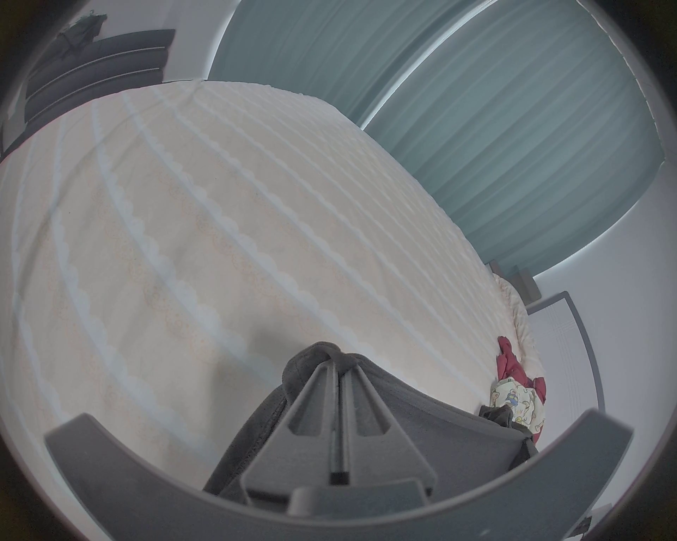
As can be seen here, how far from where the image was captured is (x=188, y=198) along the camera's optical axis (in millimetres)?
156

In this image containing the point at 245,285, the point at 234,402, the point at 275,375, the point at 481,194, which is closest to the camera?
the point at 234,402

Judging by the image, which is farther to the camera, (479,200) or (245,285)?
(479,200)

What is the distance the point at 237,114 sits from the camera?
0.283 metres

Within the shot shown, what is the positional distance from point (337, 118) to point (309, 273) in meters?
0.829

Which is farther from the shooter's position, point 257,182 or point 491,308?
point 491,308

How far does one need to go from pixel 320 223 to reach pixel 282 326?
6.04 inches

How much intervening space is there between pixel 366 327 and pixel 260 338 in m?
0.120

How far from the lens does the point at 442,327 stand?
311 millimetres

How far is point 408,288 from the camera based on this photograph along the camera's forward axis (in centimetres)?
30.3

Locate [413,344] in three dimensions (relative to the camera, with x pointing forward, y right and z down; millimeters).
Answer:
(243, 109, 107)

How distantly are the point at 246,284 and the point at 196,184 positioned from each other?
139 mm

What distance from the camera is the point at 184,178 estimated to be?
0.529 ft

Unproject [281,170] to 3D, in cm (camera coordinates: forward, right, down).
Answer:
(26.4, -8.9, -15.9)

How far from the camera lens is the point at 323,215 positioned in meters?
0.265

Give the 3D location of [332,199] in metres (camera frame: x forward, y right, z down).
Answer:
(0.302, -0.009, -0.122)

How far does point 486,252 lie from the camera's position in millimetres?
1201

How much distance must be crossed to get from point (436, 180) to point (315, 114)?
891 mm

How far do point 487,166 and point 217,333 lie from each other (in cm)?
144.2

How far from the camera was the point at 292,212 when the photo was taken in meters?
0.232

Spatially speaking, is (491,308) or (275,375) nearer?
(275,375)

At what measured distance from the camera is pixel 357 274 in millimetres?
246

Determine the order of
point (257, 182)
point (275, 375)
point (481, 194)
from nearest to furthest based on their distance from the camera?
point (275, 375) → point (257, 182) → point (481, 194)
